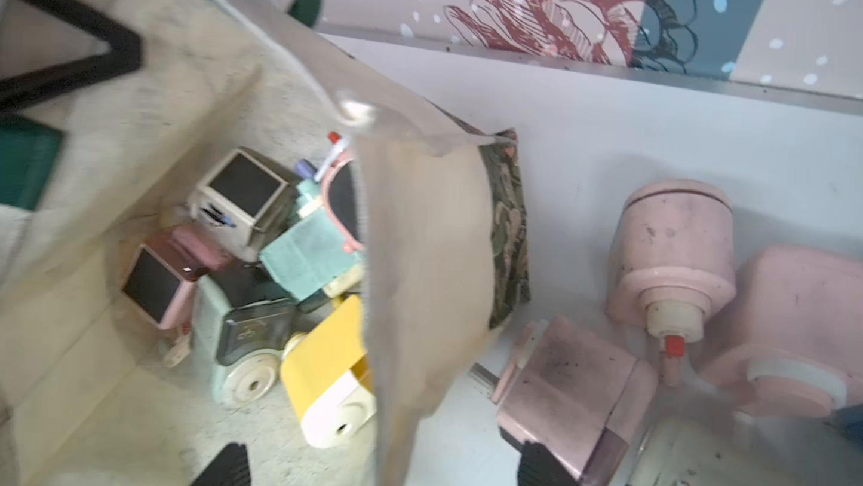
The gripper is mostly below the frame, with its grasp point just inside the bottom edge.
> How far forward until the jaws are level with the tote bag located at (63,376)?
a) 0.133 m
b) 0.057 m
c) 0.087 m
a
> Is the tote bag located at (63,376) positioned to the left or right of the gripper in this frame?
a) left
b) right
a
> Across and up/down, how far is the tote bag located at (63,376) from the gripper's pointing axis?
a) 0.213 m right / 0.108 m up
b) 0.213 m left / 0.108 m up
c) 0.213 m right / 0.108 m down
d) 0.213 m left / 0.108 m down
d
